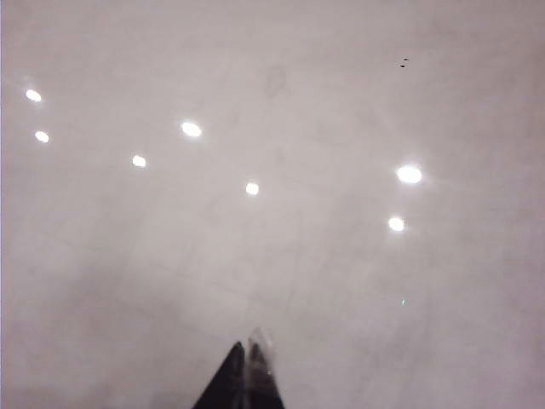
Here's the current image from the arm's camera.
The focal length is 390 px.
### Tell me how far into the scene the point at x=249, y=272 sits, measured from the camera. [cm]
30.0

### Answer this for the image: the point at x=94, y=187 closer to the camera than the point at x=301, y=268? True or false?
False

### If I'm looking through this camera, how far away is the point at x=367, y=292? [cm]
28.3

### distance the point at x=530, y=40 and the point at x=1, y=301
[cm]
48.5

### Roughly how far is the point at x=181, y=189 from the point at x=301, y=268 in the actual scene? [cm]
12.1

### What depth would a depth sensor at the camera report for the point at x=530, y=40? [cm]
31.6

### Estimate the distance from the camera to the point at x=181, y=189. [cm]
32.7

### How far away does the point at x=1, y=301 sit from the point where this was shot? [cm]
31.9

